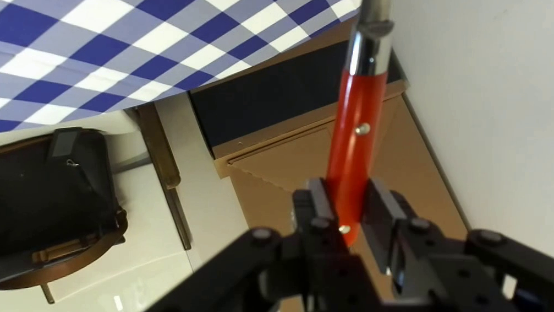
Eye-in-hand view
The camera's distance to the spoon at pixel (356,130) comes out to 14 cm.
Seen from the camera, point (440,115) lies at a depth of 98 cm.
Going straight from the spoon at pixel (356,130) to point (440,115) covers 92 cm.
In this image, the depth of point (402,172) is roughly 106 cm.
